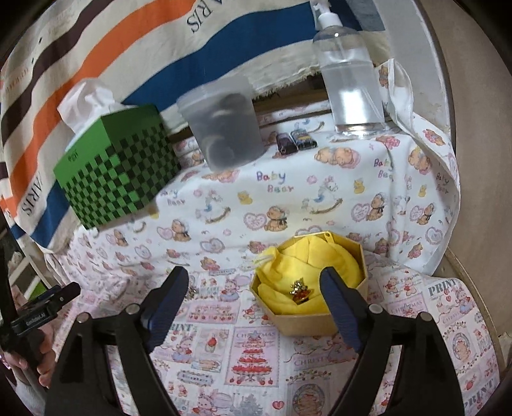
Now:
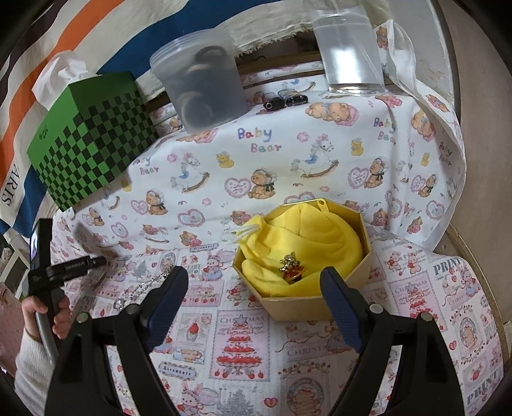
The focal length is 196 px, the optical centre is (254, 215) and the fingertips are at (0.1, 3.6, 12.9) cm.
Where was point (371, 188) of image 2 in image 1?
[372, 220]
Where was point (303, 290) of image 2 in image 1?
[310, 309]
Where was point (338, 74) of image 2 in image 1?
[344, 115]
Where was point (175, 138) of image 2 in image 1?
[200, 174]
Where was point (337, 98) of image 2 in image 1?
[342, 142]
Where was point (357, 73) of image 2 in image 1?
[361, 113]
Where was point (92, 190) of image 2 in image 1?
[120, 214]
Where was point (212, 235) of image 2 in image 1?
[230, 261]
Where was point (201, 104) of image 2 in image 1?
[224, 146]
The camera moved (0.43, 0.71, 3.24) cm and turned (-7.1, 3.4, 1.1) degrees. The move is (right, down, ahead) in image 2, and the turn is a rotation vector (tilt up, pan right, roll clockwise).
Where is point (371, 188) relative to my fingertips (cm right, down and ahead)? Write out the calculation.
Match in image 1: (372, 220)
Lens distortion: too large to triangulate
Depth: about 19.7 cm
Right of the camera: about 13.5 cm
Down from the camera: about -3.2 cm
From the fingertips = (right, down, depth) - fingertips = (13.5, -3.2, 19.7) - (0.1, 3.6, 12.9) = (13.4, -6.8, 6.8) cm
Would closing now pinch that exact spot? no
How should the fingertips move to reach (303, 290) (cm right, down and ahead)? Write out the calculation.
Match in image 1: (310, 309)
Lens distortion: too large to triangulate
Depth: about 13.4 cm
Right of the camera: about 3.6 cm
Down from the camera: about 5.5 cm
From the fingertips = (right, down, depth) - fingertips = (3.6, 5.5, 13.4) - (0.1, 3.6, 12.9) = (3.5, 1.9, 0.5) cm
Would closing now pinch that exact spot? no
